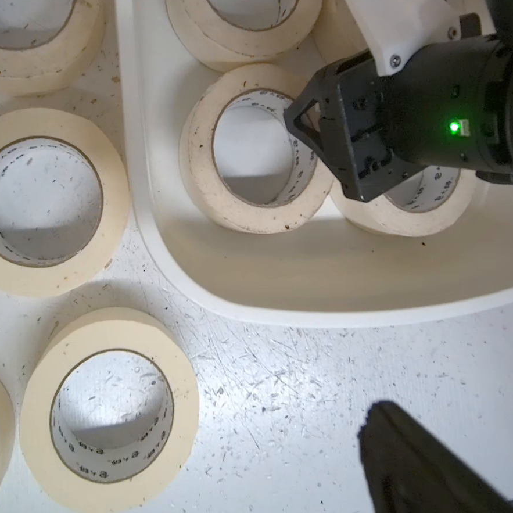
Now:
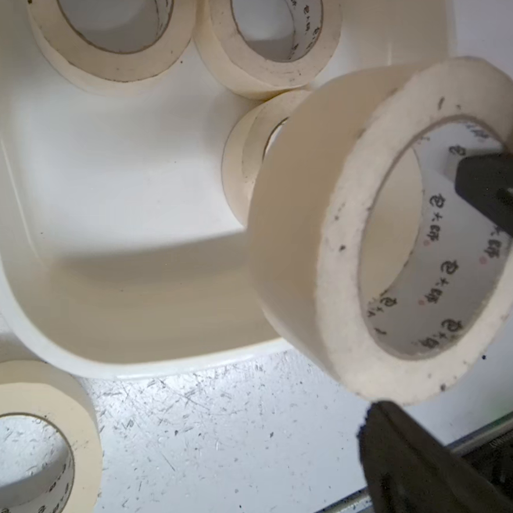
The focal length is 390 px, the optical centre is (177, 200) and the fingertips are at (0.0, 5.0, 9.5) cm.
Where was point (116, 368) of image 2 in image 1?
[234, 307]
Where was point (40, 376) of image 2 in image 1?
[149, 321]
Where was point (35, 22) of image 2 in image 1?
out of view
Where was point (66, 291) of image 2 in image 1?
[190, 231]
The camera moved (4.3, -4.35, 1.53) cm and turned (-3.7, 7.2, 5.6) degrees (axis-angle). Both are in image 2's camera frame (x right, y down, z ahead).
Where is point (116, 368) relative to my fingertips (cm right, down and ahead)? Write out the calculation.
Same point in image 1: (234, 307)
Lens distortion: small
Corrected for the turn = (234, 307) rotated by (3.7, -7.2, -5.6) degrees = (193, 276)
Parallax in y = 276 - 368 = -92 px
Pixels from centre = 276 - 200 = 76 px
Depth = (focal length * move down - pixels from centre * move ahead) / parallax = (390 * (-4.35) - 76 * 1.53) / (-92) = (-1696.5 - 116.28) / (-92) = -1812.78 / (-92) = 19.7 cm
Right of the camera: about -3.1 cm
Down from the camera: about 8.0 cm
From the fingertips = (right, down, depth) - fingertips = (-3.1, 8.0, 19.7) - (0.0, 5.0, 9.5) = (-3.1, 3.0, 10.2) cm
Between the fingers? no
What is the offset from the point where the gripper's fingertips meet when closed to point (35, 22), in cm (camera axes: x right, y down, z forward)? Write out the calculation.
Same point in image 1: out of view, so can't triangulate
Depth by eye: about 24.6 cm
Right of the camera: about -9.0 cm
Down from the camera: about -10.5 cm
From the fingertips = (right, down, depth) - fingertips = (-9.0, -10.5, 24.6) - (0.0, 5.0, 9.5) = (-9.0, -15.5, 15.1) cm
Between the fingers? no
